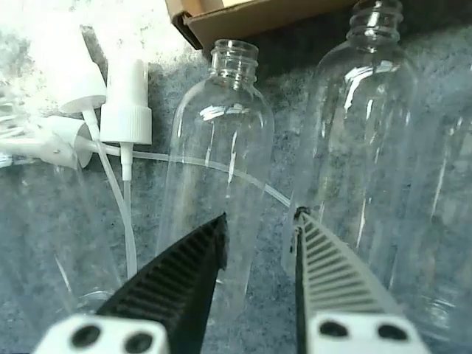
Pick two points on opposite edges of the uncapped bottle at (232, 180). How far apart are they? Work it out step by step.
Real span ≈ 5.1 cm
Endpoints: (167, 172), (269, 186)
Apparent span = √((269 − 167)² + (186 − 172)²) = 103 px
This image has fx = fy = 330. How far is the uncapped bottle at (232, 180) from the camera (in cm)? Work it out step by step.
Depth = focal length × real span / apparent span = 330 × 5.1 / 103 = 16.3 cm
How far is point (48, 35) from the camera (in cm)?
16.5
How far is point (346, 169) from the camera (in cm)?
15.7
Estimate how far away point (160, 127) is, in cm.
16.4
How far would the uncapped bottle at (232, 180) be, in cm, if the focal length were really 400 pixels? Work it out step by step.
Depth = focal length × real span / apparent span = 400 × 5.1 / 103 = 19.8 cm
